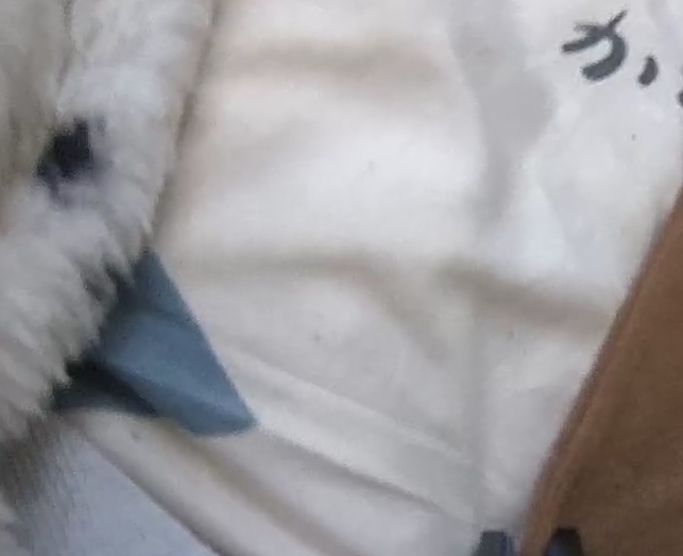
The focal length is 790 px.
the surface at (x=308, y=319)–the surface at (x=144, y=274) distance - 34 millimetres
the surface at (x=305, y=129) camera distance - 159 millimetres
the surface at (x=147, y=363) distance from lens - 148 millimetres
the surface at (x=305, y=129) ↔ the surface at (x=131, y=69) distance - 39 millimetres
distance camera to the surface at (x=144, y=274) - 152 millimetres
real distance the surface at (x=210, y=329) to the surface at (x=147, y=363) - 14 millimetres
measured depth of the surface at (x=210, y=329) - 152 millimetres
